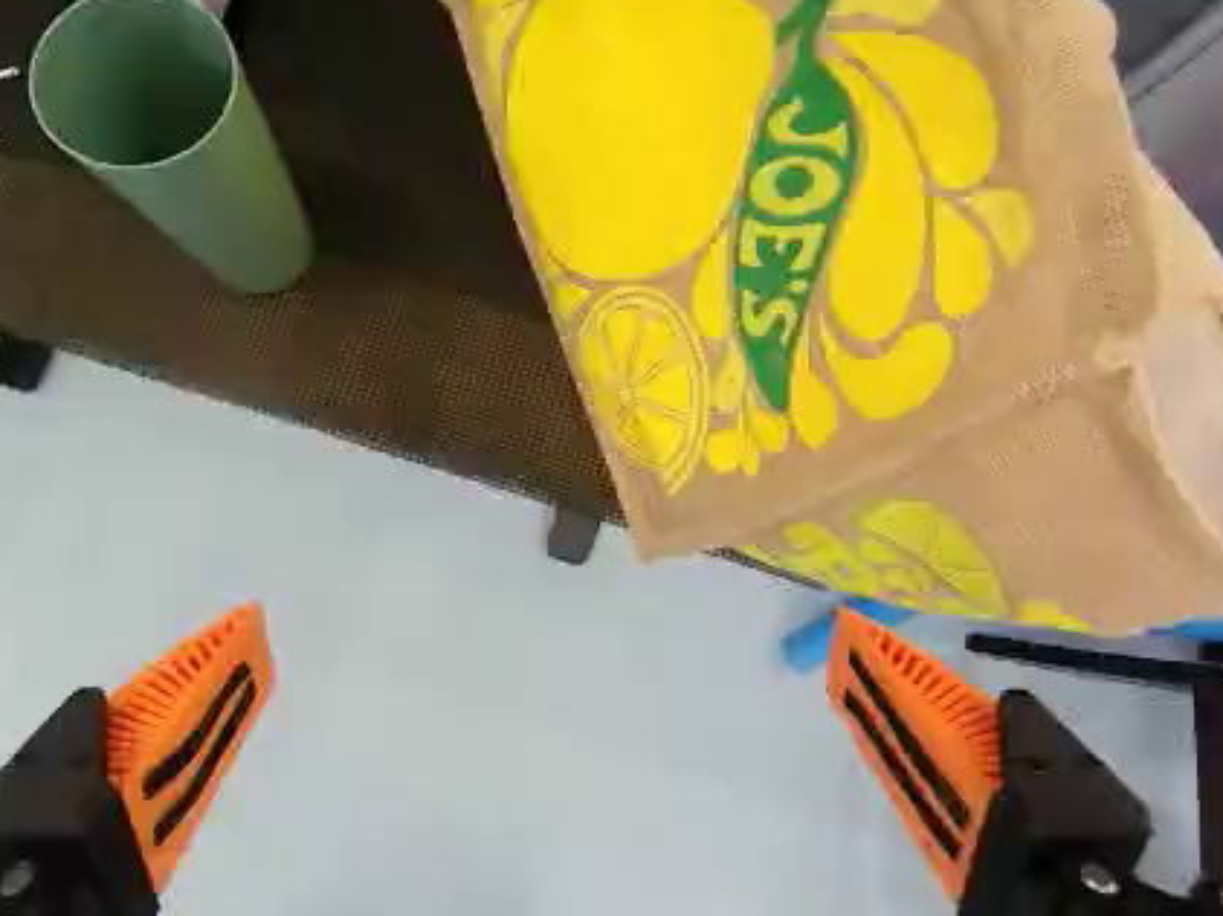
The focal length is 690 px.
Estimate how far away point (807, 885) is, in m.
1.04
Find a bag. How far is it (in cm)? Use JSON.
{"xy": [908, 343], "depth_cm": 25.0}
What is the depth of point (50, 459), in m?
1.02
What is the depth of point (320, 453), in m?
1.06
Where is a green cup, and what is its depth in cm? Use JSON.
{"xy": [140, 91], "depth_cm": 34.5}
